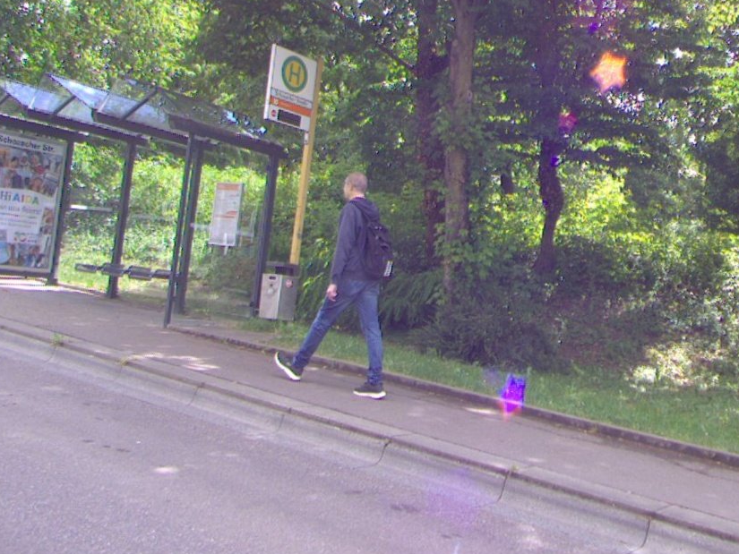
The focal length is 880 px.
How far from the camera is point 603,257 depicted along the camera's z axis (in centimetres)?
1561

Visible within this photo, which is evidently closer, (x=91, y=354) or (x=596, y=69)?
(x=91, y=354)

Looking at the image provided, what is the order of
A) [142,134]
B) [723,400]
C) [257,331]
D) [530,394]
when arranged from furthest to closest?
[142,134] → [257,331] → [723,400] → [530,394]

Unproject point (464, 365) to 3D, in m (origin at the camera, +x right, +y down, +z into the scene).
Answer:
(1.15, 1.01, 10.42)

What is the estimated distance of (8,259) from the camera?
1435 centimetres

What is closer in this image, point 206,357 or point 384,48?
point 206,357

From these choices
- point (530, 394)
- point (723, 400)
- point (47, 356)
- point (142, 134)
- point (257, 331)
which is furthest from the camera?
point (142, 134)

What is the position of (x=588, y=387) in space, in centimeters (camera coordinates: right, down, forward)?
(271, 131, 1060)

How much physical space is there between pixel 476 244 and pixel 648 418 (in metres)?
3.98

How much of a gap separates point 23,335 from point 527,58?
8567 mm

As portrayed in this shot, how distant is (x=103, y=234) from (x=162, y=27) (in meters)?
5.96

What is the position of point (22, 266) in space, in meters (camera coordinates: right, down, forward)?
(-5.10, -0.17, 14.50)

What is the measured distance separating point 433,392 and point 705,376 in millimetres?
4712

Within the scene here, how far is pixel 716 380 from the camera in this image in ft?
35.9

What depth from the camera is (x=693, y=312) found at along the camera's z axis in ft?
42.7

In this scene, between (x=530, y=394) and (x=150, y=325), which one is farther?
(x=150, y=325)

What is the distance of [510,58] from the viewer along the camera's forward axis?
14.0 m

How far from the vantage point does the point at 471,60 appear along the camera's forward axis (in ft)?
36.3

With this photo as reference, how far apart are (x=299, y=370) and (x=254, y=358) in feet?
4.64

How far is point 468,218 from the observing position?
11.4 meters

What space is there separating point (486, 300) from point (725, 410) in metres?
3.49

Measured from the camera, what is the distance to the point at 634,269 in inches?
595

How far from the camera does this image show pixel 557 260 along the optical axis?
14.9 meters
